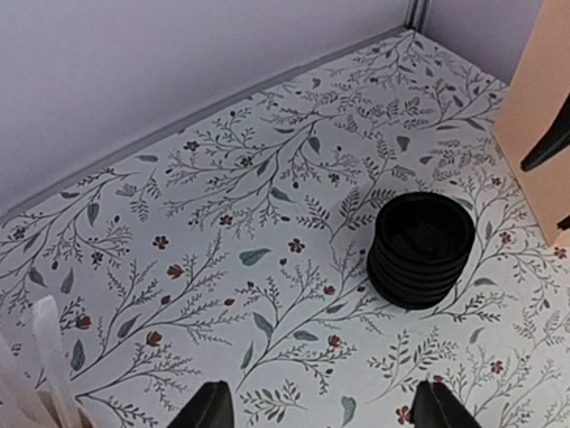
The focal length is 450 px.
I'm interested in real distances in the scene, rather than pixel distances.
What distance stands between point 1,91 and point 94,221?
17.5cm

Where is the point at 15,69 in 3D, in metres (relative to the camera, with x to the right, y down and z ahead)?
(-0.284, -0.142, 0.389)

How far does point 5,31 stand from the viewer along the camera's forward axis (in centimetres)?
35.6

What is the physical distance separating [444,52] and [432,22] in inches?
4.57

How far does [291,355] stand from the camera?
0.387 meters

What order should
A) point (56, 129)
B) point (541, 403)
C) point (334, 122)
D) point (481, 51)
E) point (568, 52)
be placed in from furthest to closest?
point (481, 51)
point (334, 122)
point (56, 129)
point (568, 52)
point (541, 403)

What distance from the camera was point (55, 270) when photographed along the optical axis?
1.400 feet

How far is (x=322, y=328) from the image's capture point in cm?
40.4

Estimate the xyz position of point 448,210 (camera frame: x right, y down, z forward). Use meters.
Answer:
(0.151, -0.002, 0.394)

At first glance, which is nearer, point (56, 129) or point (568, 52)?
point (568, 52)

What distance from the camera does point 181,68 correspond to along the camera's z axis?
0.542 m

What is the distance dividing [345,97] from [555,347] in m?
0.431

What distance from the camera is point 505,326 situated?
1.324 feet

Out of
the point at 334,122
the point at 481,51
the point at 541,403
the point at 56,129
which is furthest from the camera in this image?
the point at 481,51

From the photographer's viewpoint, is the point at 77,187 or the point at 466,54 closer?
the point at 77,187

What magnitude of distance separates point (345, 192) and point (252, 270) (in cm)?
14.7

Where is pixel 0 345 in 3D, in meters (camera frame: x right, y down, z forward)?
(-0.148, 0.070, 0.194)

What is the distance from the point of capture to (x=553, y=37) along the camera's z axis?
1.367 ft

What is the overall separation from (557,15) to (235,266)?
45.2 centimetres

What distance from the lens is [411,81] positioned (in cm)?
65.6

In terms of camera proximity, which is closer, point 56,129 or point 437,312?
point 437,312

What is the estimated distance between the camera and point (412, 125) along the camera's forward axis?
23.07 inches

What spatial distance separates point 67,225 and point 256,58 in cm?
34.9
